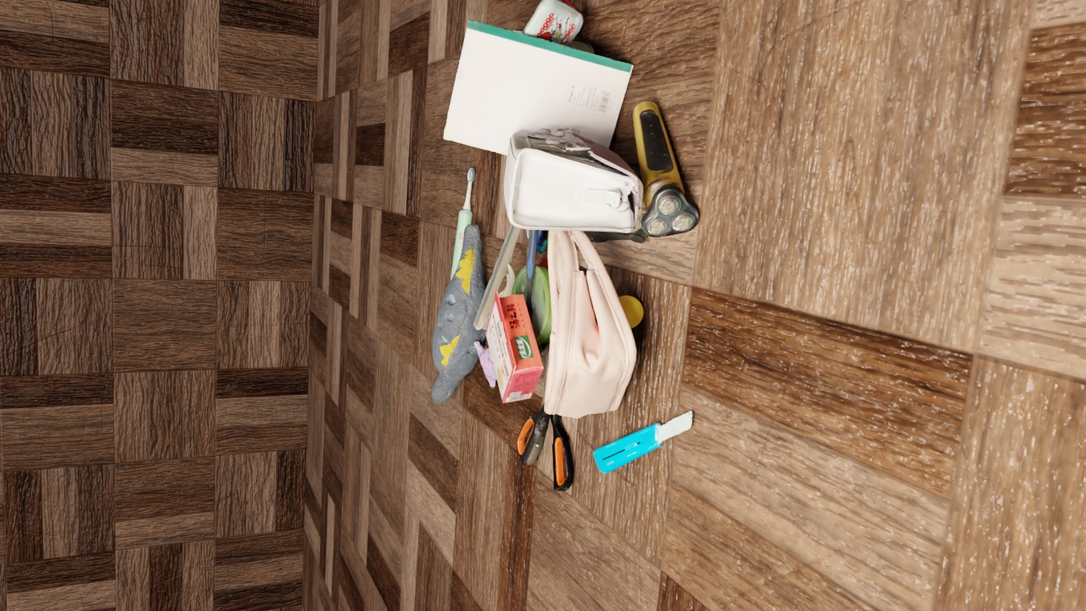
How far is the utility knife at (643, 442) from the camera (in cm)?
92.1
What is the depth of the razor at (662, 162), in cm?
86.2
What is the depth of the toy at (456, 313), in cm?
138.0
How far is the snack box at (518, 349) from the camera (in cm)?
103.7
